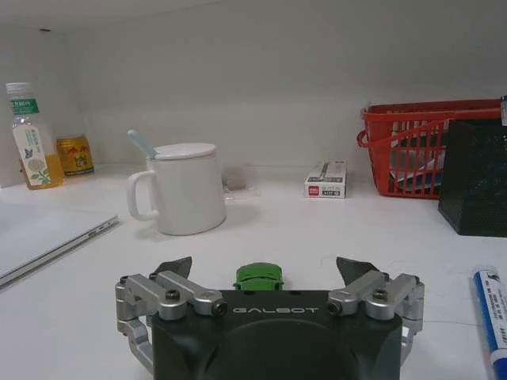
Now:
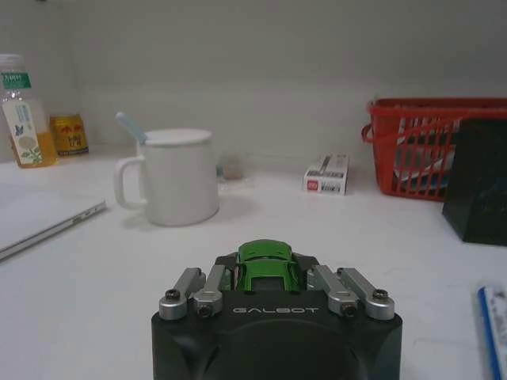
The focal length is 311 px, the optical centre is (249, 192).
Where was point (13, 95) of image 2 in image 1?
[22, 120]
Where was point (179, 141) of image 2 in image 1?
[187, 154]
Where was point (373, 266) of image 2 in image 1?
[376, 260]
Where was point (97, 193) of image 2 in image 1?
[108, 209]
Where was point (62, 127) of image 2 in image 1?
[69, 148]
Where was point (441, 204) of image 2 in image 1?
[437, 201]
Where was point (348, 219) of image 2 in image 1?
[349, 220]
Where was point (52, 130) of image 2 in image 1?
[59, 151]
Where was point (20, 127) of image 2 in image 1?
[29, 151]
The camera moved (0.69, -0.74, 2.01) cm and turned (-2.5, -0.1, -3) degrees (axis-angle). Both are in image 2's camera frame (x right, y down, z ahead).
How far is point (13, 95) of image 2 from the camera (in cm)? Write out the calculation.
In image 1: (22, 120)
Lens distortion: small
Without the rotation = (22, 120) rotated by (2.5, 0.1, 3) degrees = (25, 94)
Disparity in x = 25 - 13 = 12 px
Pixels from centre = 25 - 249 = -224 px
Depth = (focal length * move right - pixels from centre * move ahead) / disparity = (311 * 0.69 - (-224) * 2.01) / 12 = (214.59 - (-450.24)) / 12 = 664.83 / 12 = 55.4 cm
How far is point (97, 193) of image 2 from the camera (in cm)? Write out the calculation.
In image 1: (108, 209)
Lens distortion: small
Without the rotation = (108, 209) rotated by (2.5, 0.1, 3) degrees = (108, 188)
Disparity in x = 108 - 97 = 11 px
Pixels from centre = 108 - 249 = -141 px
Depth = (focal length * move right - pixels from centre * move ahead) / disparity = (311 * 0.69 - (-141) * 2.01) / 11 = (214.59 - (-283.41)) / 11 = 498 / 11 = 45.3 cm
